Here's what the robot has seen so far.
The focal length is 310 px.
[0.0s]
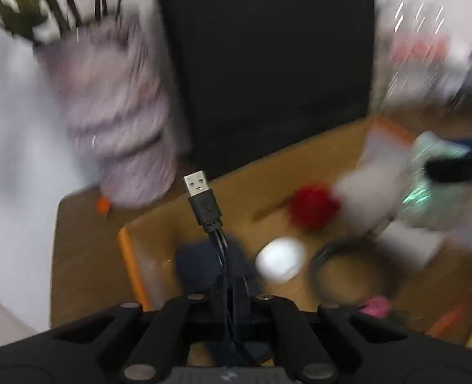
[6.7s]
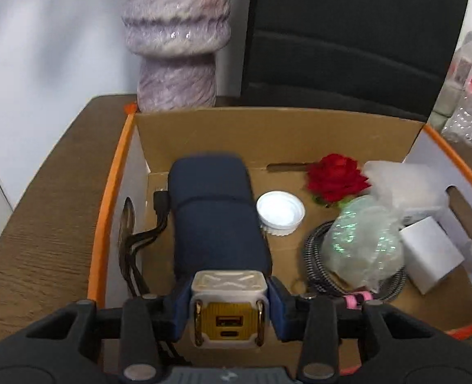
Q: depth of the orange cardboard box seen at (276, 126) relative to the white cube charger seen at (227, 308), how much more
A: 16.8 cm
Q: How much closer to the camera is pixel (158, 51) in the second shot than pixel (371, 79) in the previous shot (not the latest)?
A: 7.1 cm
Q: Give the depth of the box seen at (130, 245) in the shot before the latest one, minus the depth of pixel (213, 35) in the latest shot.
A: -4.5 cm
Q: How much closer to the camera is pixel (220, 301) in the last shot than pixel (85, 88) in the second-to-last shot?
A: 14.0 cm
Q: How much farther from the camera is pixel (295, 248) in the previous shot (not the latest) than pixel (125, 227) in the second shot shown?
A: 9.3 cm
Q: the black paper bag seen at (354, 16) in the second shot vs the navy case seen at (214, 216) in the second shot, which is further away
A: the black paper bag
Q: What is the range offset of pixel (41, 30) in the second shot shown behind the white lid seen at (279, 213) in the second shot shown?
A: 12.5 cm
